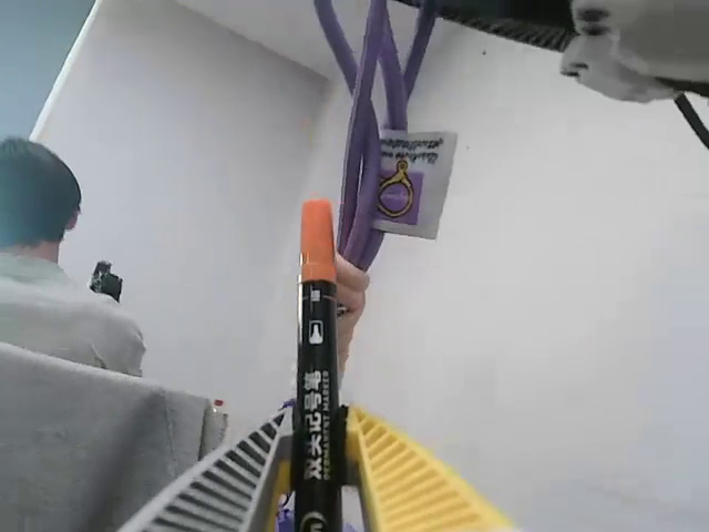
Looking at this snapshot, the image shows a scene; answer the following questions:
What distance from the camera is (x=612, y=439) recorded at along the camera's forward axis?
0.951m

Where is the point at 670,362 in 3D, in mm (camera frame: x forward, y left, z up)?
(903, -587, -183)

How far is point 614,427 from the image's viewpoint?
95.6 centimetres

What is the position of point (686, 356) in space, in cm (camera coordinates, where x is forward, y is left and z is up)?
(88.2, -60.1, -16.7)

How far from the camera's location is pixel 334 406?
12.7cm

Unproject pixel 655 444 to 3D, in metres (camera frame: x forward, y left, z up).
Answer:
(0.873, -0.541, -0.319)

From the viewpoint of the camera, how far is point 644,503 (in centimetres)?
85.4

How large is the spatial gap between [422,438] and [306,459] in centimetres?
144.0

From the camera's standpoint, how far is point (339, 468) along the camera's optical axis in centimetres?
11.9

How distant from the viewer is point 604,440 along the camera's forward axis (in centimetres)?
96.5

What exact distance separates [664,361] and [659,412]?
9.2 cm

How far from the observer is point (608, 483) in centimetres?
92.6

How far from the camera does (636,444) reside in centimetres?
90.5

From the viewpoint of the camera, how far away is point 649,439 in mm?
888
